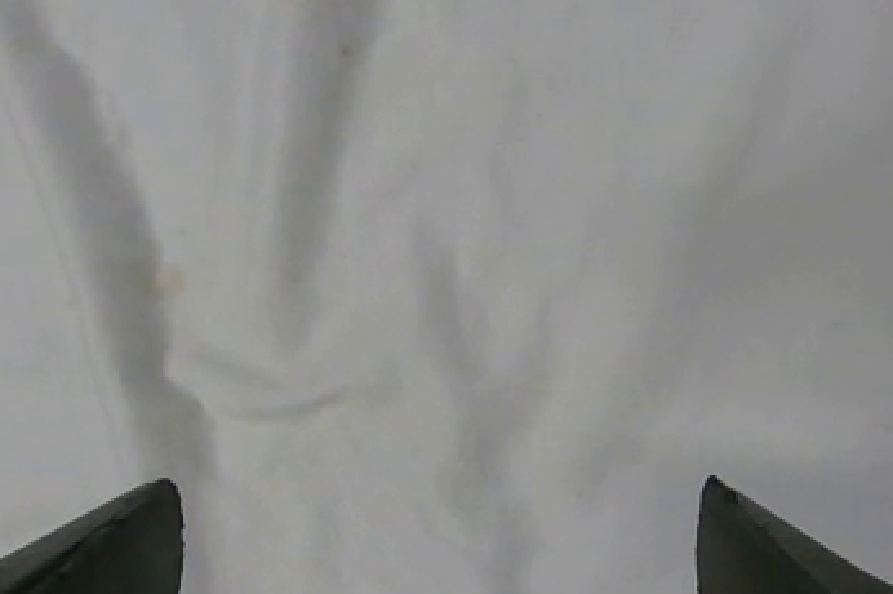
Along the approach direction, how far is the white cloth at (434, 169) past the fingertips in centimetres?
12.2 cm.
